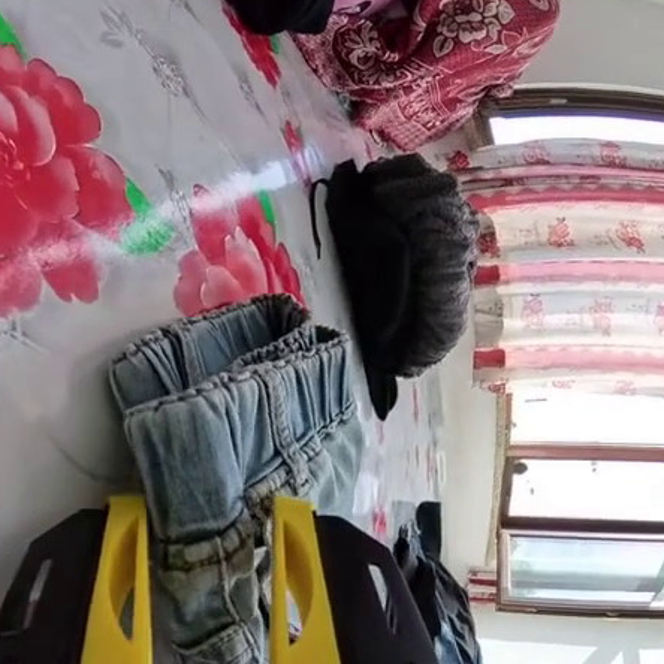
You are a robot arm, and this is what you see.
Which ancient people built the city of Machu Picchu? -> The Inca
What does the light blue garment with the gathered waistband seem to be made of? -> It seems to be made of denim.
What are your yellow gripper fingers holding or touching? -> They appear to be on either side of a light blue piece of clothing with a gathered waistband.
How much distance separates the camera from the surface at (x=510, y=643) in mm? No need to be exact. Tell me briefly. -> Approximately 1930mm.
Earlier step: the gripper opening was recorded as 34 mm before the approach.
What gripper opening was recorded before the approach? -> The recorded gripper opening was 34 mm.
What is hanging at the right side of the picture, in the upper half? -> It is a curtain with pink bands and a floral pattern.
